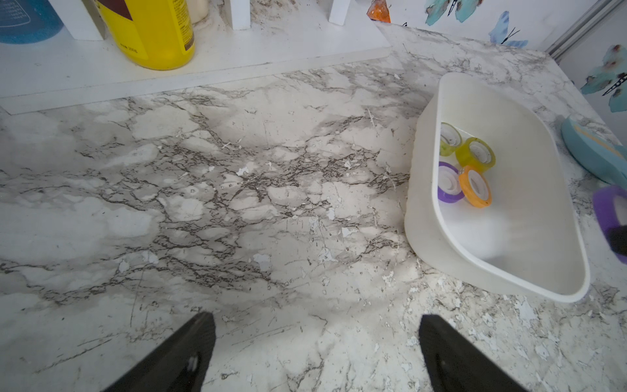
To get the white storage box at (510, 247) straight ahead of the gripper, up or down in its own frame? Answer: down
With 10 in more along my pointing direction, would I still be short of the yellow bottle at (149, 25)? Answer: no
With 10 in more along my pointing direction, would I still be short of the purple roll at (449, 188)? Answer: no
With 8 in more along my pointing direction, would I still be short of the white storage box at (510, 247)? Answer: no
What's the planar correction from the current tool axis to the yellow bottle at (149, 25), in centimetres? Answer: left by 14.5 cm, up by 12.9 cm
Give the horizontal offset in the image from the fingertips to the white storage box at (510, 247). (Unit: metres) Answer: right by 0.224 m
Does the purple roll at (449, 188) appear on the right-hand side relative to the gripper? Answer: yes
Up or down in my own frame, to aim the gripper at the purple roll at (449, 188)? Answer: down
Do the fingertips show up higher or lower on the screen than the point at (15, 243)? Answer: lower
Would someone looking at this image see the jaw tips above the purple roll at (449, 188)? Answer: no
